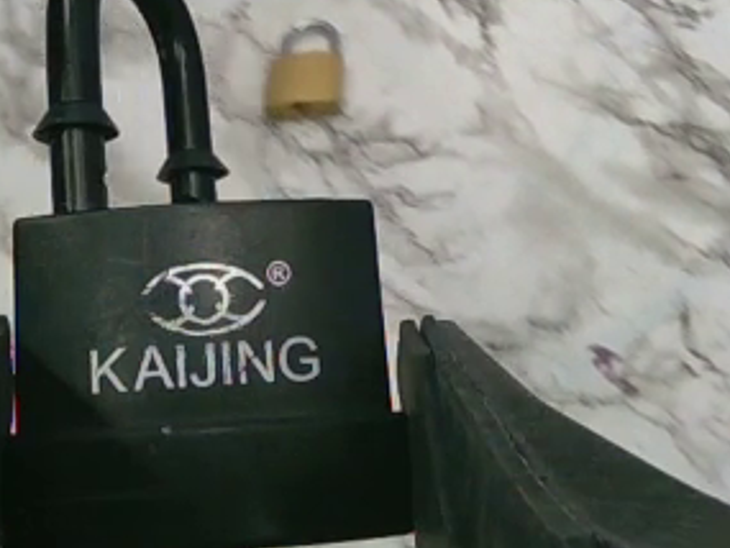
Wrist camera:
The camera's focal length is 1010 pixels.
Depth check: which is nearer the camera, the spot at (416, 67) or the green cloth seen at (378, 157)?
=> I can't spot any green cloth.
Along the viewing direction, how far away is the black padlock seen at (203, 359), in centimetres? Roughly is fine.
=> 13 cm
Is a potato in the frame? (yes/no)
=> no
